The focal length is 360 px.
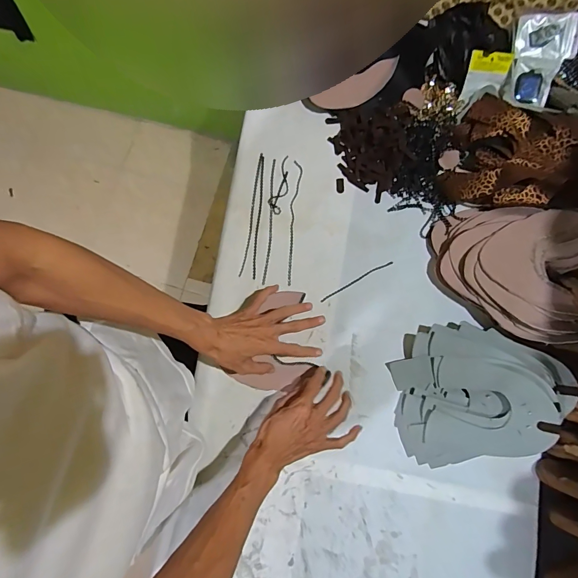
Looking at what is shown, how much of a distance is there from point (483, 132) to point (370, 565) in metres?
0.728

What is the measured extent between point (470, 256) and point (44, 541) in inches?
24.35

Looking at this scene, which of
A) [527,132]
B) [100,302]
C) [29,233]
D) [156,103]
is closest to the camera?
[29,233]

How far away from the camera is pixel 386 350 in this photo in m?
0.612

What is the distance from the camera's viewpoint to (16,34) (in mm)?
1226

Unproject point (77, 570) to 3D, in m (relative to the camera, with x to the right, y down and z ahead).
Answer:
(-0.138, 0.183, 0.235)

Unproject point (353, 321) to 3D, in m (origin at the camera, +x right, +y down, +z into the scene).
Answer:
(0.111, 0.056, 0.621)

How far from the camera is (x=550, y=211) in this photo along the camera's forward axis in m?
0.584

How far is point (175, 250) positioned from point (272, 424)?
111.0cm

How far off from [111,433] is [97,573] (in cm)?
10.5

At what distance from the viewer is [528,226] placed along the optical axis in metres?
0.590

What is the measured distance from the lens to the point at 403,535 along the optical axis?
56.9 centimetres

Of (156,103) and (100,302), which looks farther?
(156,103)

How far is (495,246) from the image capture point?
591 millimetres

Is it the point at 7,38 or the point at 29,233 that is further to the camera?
the point at 7,38

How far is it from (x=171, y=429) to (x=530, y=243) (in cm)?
62.3

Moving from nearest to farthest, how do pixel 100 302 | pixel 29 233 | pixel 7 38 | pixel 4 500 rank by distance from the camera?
pixel 4 500 → pixel 29 233 → pixel 100 302 → pixel 7 38

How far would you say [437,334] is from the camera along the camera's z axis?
0.582 m

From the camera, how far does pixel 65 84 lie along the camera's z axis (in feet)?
4.805

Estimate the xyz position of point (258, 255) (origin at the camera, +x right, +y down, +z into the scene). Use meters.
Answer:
(-0.054, -0.059, 0.637)

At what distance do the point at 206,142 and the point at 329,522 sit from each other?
4.738 feet

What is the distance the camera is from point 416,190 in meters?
0.651
